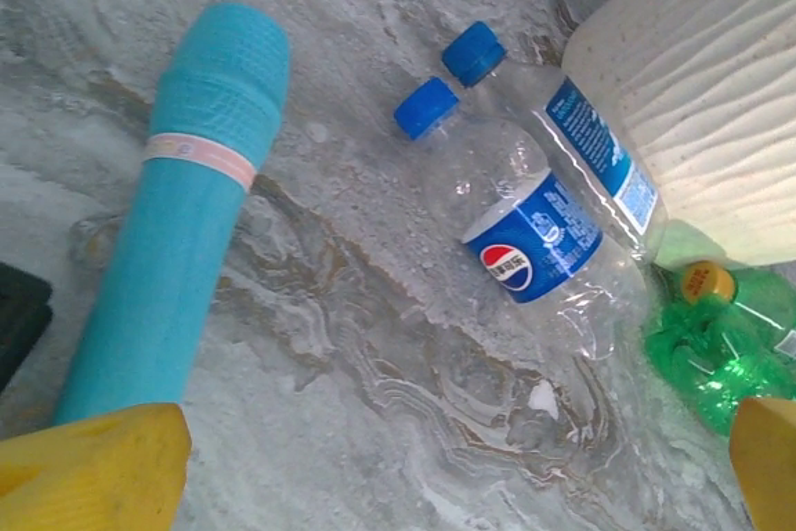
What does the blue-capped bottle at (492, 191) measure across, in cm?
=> 5.2
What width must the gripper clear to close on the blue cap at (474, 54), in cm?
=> 3.0
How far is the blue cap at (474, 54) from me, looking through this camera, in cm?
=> 27.8
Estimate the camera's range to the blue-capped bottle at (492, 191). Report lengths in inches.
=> 9.7
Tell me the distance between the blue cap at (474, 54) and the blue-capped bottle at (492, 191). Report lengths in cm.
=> 8.0
